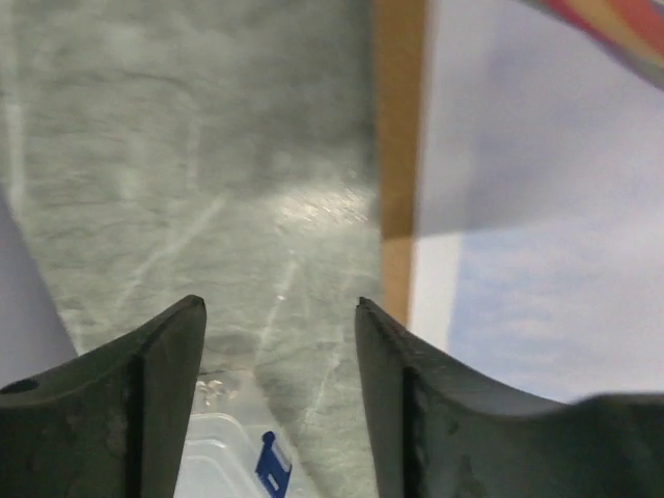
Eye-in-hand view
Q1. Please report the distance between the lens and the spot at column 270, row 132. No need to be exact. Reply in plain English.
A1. The camera is 6 in from the spot at column 270, row 132.

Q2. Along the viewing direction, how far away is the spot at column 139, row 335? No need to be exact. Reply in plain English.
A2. Around 4 in.

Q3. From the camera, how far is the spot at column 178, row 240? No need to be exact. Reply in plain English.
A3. Roughly 7 in from the viewpoint.

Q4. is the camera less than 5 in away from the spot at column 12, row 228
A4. No.

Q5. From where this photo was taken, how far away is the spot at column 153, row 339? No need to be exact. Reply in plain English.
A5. About 4 in.

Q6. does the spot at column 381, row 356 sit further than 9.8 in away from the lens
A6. No.

